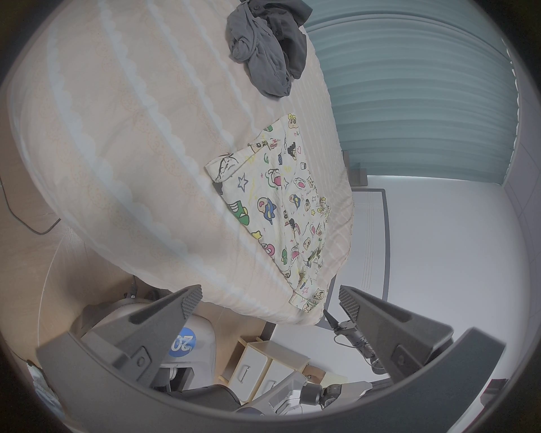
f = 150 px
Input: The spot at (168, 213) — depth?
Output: The spot at (168, 213) has a depth from the camera of 14.1 cm.
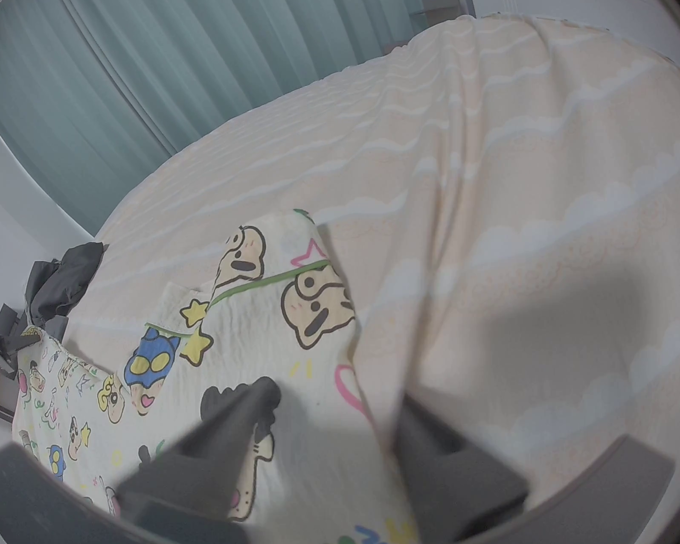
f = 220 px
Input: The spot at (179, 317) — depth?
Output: The spot at (179, 317) has a depth from the camera of 11.9 cm.
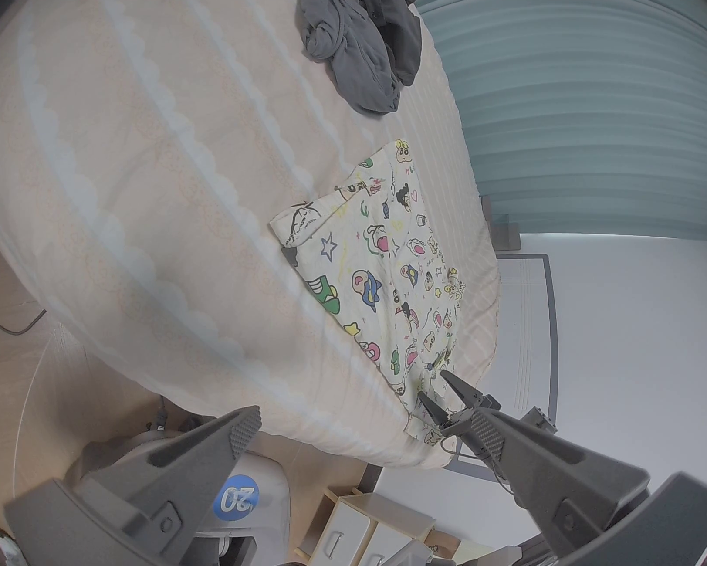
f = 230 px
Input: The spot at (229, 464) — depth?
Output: The spot at (229, 464) has a depth from the camera of 6.3 cm.
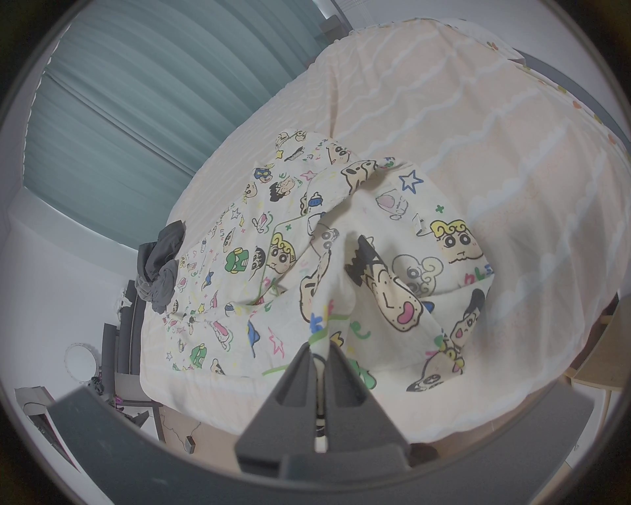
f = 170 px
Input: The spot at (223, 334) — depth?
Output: The spot at (223, 334) has a depth from the camera of 21.7 cm.
